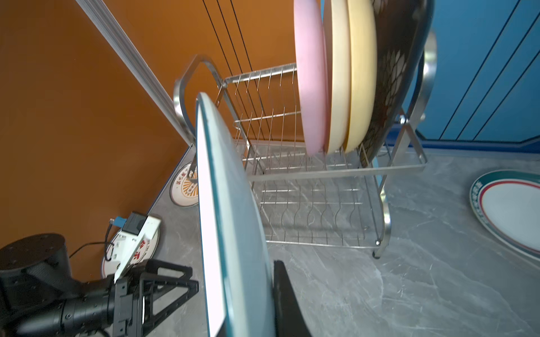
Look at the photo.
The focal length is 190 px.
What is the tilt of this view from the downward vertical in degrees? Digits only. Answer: 39
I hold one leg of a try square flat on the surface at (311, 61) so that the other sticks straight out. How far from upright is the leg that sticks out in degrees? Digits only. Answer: 46
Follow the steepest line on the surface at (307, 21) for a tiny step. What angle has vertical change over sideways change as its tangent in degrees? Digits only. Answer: 30
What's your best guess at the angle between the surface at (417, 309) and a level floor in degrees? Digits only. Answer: 0
